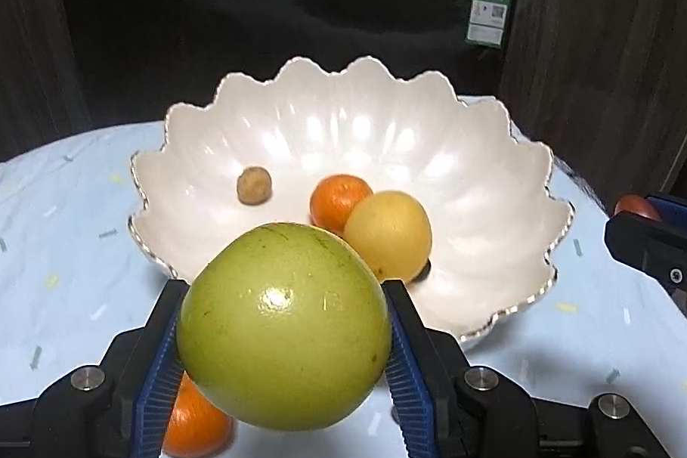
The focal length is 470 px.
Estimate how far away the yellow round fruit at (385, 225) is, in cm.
27.4
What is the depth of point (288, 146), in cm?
38.4
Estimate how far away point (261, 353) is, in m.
0.08
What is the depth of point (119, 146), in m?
0.42
